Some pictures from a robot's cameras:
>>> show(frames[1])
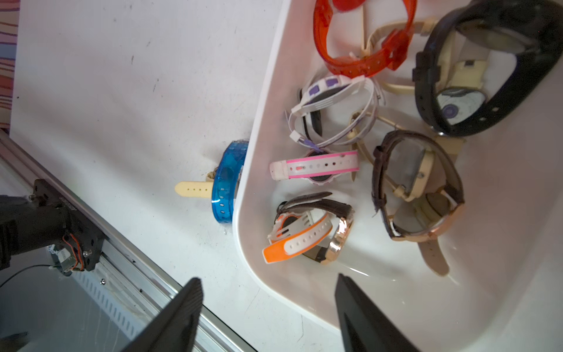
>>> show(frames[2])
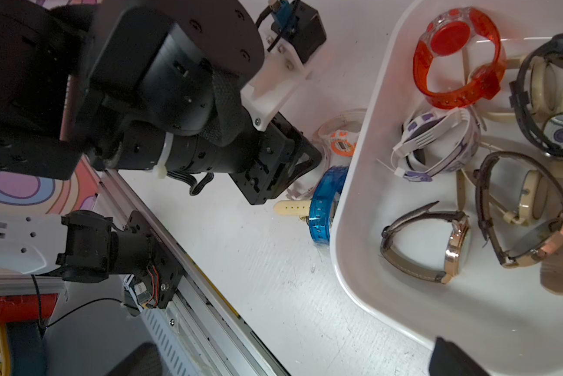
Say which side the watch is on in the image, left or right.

right

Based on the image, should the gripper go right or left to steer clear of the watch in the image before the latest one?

left

